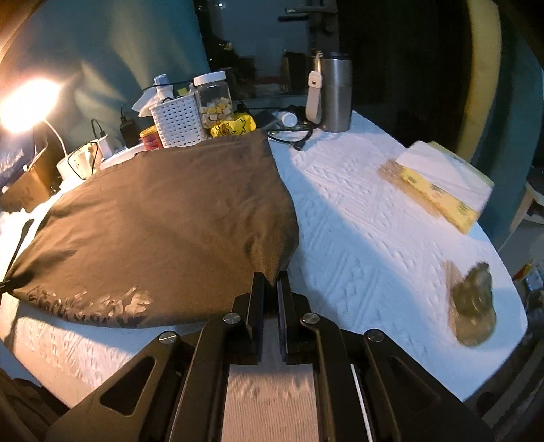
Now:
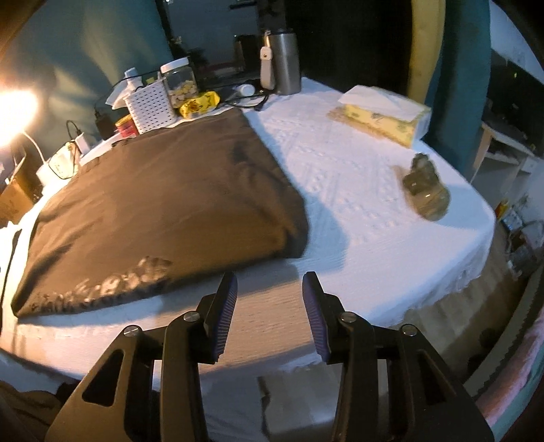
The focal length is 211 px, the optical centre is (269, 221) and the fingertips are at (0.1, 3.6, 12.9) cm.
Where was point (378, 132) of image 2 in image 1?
[435, 206]
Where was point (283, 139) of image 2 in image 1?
[323, 201]
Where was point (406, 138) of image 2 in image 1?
[465, 223]
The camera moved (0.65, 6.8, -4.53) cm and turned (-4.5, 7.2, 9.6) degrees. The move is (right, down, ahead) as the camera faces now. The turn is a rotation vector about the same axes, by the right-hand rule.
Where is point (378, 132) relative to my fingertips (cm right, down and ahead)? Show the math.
Match in image 1: (435, 206)
Lens distortion: too large to triangulate
Estimated depth: about 26.3 cm
Right of the camera: about 16.3 cm
Down from the camera: about -13.3 cm
Offset = (right, down, depth) - fingertips = (16.3, -13.3, 26.3) - (0.1, 3.6, 12.9) = (16.2, -16.9, 13.4) cm
If I closed now, would that point be between the fingertips? no
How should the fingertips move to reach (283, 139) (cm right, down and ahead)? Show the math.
Match in image 1: (323, 201)
Lens distortion: too large to triangulate
Estimated depth: about 28.1 cm
Right of the camera: about 2.0 cm
Down from the camera: about -11.5 cm
Offset = (right, down, depth) - fingertips = (2.0, -11.5, 28.1) - (0.1, 3.6, 12.9) = (1.9, -15.1, 15.2) cm
If I closed now, would that point be between the fingertips? no
